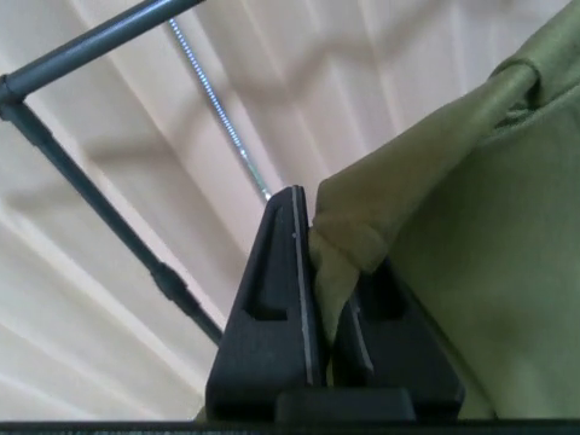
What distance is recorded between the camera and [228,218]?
2.658 ft

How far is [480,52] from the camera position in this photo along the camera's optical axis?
0.686 meters

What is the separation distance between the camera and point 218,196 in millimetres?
770

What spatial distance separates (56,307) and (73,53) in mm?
699

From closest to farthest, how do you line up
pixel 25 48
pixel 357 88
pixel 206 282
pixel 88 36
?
pixel 88 36 < pixel 25 48 < pixel 357 88 < pixel 206 282

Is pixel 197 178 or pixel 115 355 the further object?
pixel 115 355

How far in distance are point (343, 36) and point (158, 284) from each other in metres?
0.464

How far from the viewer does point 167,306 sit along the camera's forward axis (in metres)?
0.916

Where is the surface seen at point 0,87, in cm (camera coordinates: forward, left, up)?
(36.1, 26.8, 12.1)

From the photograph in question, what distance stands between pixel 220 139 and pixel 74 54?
1.032 ft

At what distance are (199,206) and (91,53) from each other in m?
0.455

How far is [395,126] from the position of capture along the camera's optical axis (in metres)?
0.752

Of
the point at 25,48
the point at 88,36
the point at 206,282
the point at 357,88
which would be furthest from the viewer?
the point at 206,282

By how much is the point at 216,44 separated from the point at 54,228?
1.439ft

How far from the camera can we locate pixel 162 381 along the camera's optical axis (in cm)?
112.2

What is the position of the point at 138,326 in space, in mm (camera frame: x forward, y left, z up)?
(917, 352, -254)

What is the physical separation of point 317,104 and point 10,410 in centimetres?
113.0

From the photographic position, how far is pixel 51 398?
41.26 inches

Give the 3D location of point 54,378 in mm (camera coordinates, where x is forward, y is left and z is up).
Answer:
(999, 601, -413)

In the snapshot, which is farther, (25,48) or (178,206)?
(178,206)

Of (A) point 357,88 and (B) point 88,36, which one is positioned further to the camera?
(A) point 357,88

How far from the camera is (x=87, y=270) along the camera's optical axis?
0.769 meters

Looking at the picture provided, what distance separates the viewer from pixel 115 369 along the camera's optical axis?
40.52 inches
